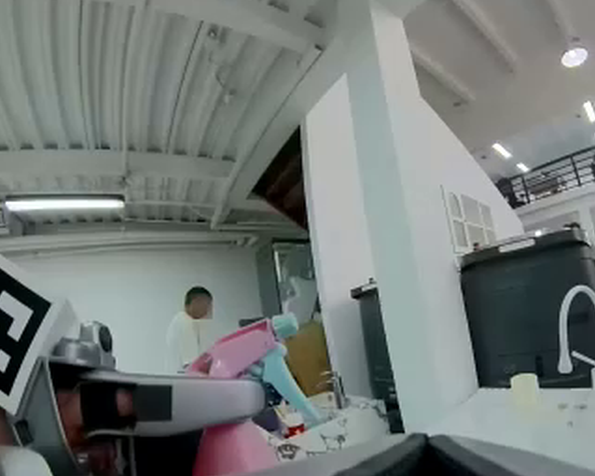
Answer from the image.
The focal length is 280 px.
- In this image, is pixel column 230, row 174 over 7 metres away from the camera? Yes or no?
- no
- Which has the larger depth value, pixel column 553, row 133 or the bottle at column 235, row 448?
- pixel column 553, row 133
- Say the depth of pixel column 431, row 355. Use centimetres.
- 76.5 centimetres
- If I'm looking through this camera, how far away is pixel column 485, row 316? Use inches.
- 34.2 inches
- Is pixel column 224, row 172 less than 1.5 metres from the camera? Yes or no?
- no
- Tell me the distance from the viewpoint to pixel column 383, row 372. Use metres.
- 1.392 metres
